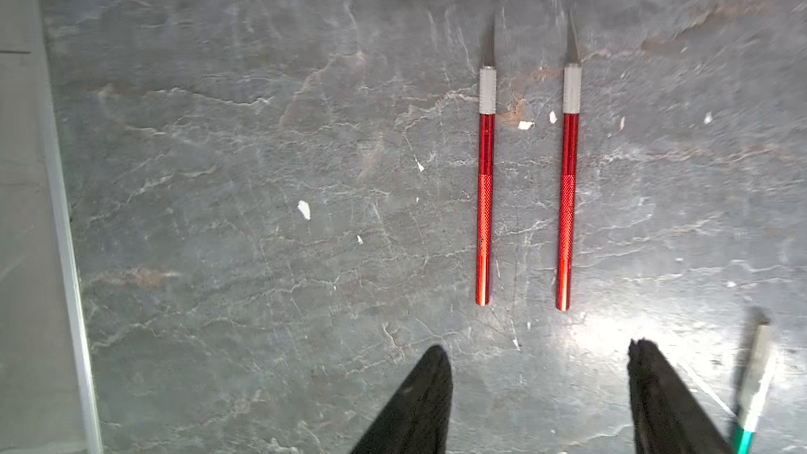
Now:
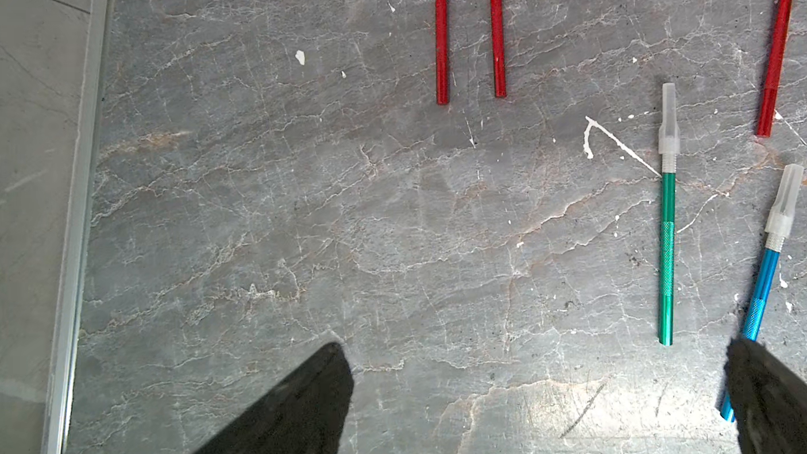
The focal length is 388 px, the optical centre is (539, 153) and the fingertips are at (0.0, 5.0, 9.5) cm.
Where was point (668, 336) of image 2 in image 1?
out of view
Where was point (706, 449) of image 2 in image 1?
out of view
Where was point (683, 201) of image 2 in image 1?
[755, 445]
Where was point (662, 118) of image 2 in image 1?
[752, 359]
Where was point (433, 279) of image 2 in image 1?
out of view
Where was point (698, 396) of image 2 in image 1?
out of view
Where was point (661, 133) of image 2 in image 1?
[747, 373]
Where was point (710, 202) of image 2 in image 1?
[786, 452]
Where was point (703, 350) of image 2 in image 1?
out of view
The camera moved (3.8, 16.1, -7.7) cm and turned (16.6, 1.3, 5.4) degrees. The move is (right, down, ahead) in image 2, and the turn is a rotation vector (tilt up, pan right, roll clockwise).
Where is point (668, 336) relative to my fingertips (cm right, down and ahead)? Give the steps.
In image 1: out of view, so can't triangulate
Depth ≈ 22.4 cm
Right of the camera ≈ 7.5 cm
Down from the camera ≈ 9.9 cm
Offset = (right, down, depth) − fingertips = (7.5, 9.9, 22.4) − (0.0, 5.0, 9.5) = (7.5, 4.9, 12.9) cm
Between the fingers? no
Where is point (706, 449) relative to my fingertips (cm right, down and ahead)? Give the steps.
In image 1: out of view, so can't triangulate
Depth ≈ 22.3 cm
Right of the camera ≈ 9.6 cm
Down from the camera ≈ 16.0 cm
Offset = (right, down, depth) − fingertips = (9.6, 16.0, 22.3) − (0.0, 5.0, 9.5) = (9.6, 11.0, 12.8) cm
Between the fingers? no
